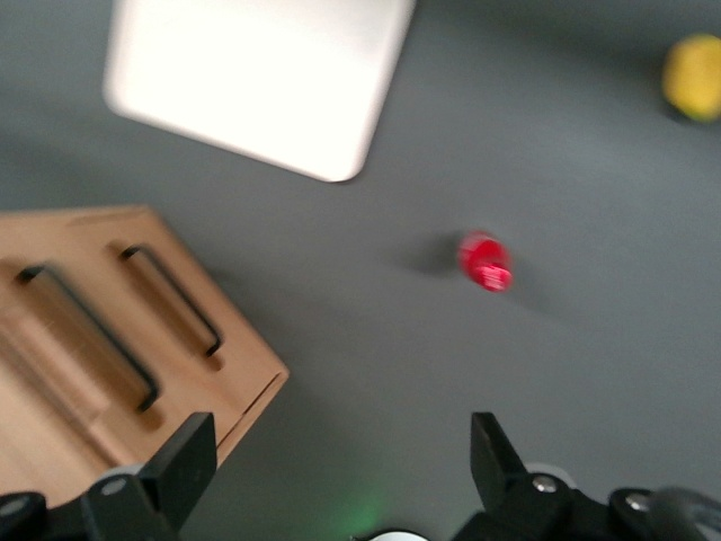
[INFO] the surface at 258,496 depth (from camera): 74.3 centimetres.
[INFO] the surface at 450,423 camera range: 65.5 centimetres.
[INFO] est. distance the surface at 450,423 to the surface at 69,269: 53.4 centimetres.
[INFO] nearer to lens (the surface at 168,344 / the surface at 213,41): The surface at 168,344.
